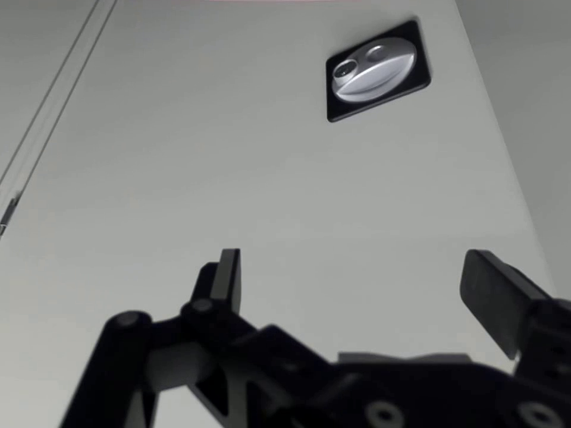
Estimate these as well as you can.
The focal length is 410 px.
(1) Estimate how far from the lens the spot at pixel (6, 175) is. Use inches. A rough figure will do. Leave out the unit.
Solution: 25
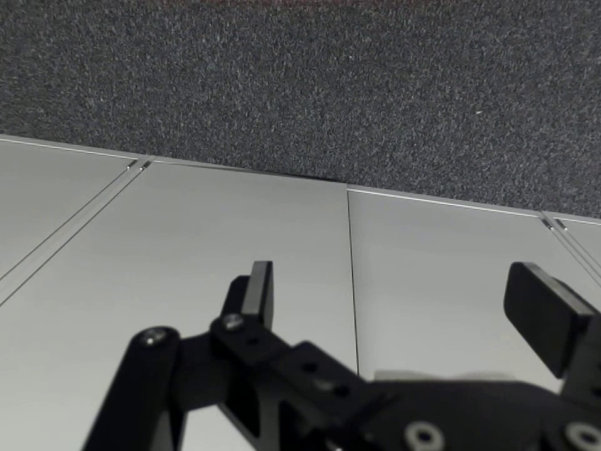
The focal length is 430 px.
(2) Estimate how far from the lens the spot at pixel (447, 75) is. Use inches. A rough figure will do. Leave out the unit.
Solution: 48
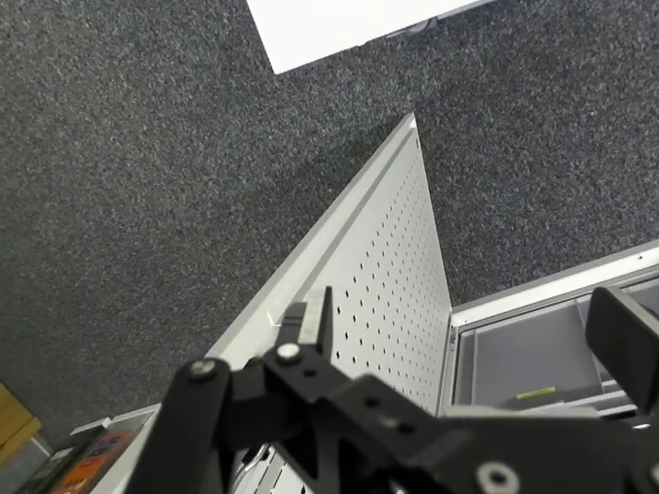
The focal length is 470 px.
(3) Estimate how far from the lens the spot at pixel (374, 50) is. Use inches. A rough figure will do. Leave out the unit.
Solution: 47
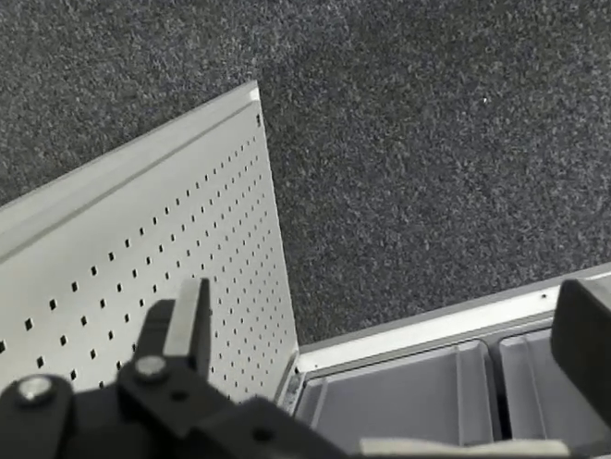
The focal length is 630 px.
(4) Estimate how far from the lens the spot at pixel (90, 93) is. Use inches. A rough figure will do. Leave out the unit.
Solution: 54
